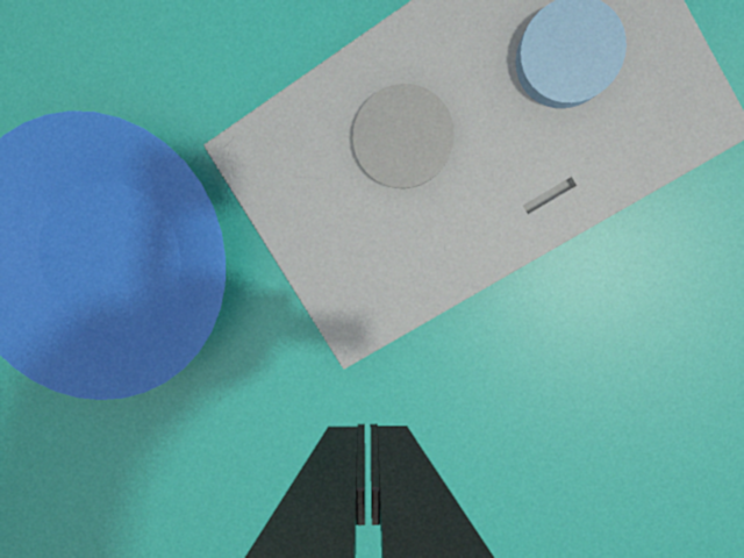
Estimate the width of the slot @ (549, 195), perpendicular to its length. 5 millimetres
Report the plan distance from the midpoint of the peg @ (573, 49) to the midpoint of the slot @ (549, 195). 61 millimetres
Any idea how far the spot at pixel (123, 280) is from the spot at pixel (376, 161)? 150 millimetres
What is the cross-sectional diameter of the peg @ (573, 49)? 44 millimetres
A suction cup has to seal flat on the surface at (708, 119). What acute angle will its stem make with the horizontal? 90 deg
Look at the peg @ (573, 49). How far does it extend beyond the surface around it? 11 millimetres
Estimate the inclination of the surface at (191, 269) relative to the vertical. 61 deg
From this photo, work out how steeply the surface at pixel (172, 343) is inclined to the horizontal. 31 deg
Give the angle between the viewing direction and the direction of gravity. 9 deg
